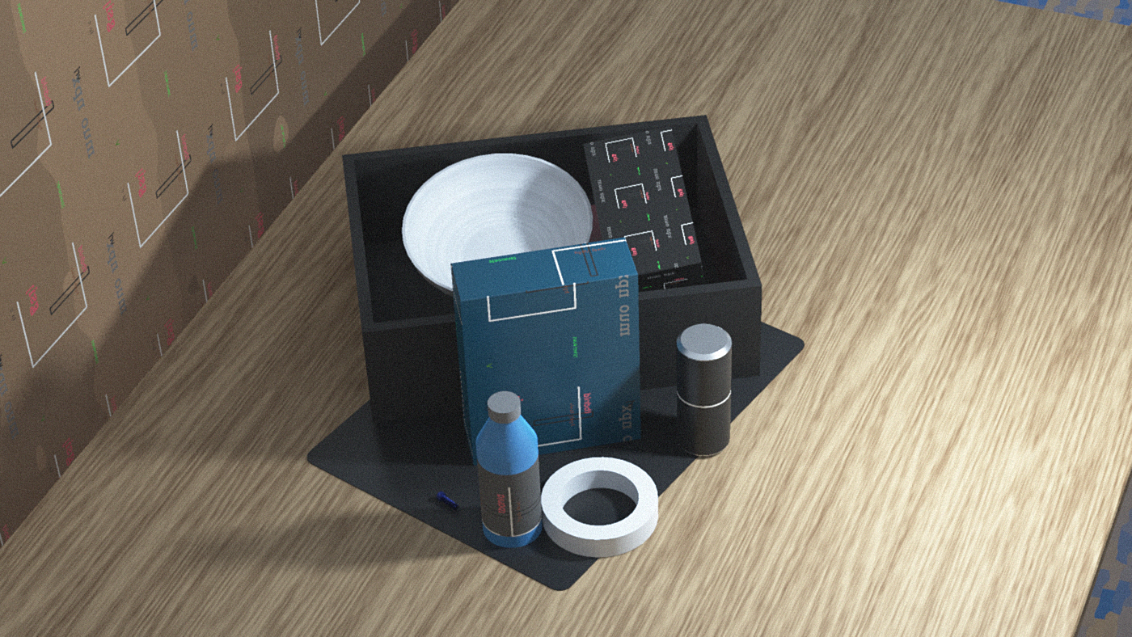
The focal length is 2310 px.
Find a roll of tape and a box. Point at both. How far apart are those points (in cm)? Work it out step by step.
Roll of tape: at (599, 535), depth ~ 217.4 cm
Box: at (552, 342), depth ~ 220.4 cm
Offset in the image plane ~ 18.7 cm
Depth offset = 220.4 - 217.4 = 3.0 cm
Distance = sqrt(offset in the image plane**2 + depth offset**2) = sqrt(18.7**2 + 3.0**2) = 18.9 cm
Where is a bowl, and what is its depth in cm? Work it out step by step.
Location: (492, 213)
Edge pixels: (406, 248), (576, 181)
Span in the image = sqrt((576 - 406)**2 + (248 - 181)**2) = 183 px
Physical span ~ 19.1 cm
Depth = focal length * physical span / span in the image = 2310 * 19.1 / 183 = 241.1 cm
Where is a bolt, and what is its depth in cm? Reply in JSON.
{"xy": [446, 500], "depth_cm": 224.1}
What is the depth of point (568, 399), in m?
2.255
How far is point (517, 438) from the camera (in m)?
2.125
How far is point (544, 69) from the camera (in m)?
2.820
